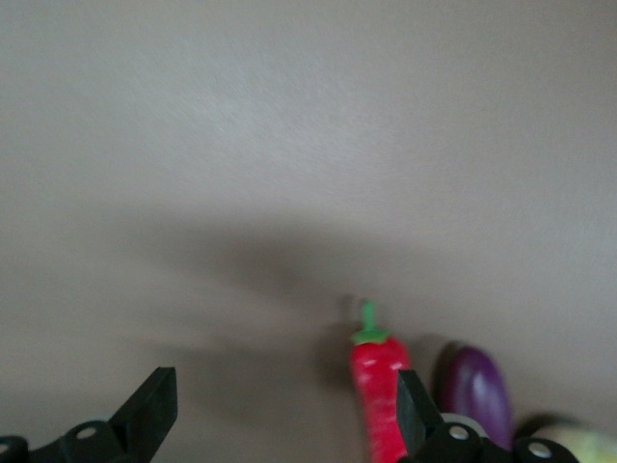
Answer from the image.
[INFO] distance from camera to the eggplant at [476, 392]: 20.2 centimeters
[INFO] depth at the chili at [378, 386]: 20.6 centimeters
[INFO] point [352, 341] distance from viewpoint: 22.0 centimeters
